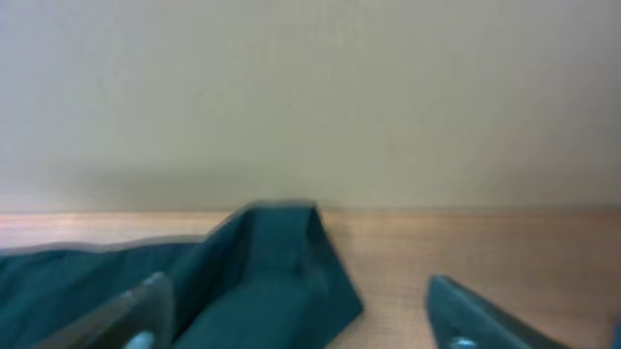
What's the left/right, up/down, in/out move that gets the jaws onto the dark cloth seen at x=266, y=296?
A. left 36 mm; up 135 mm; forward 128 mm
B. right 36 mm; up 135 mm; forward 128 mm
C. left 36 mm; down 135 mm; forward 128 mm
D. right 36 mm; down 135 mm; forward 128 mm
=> C. left 36 mm; down 135 mm; forward 128 mm
